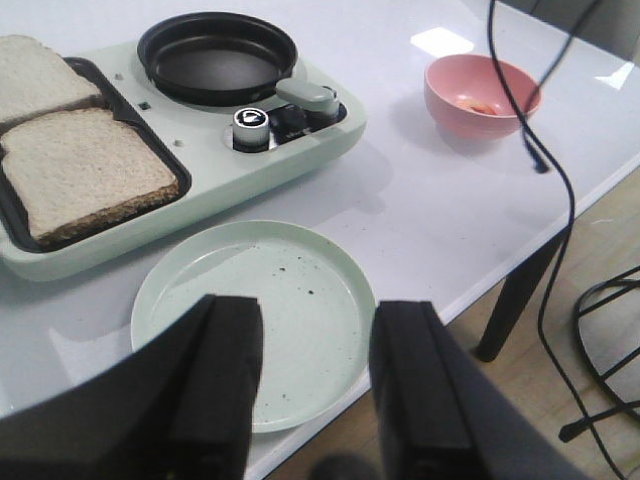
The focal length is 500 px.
**Question:** What's the front-to-back distance from pixel (192,149) to the spot near (482,104), relative to the camera? Report lengths in centimetres.
**Answer:** ~16.4 cm

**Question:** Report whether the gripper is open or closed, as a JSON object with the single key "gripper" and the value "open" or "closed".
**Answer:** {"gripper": "open"}

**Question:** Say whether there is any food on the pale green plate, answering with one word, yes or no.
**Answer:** No

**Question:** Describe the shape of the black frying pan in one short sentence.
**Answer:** The black pan is round and shallow.

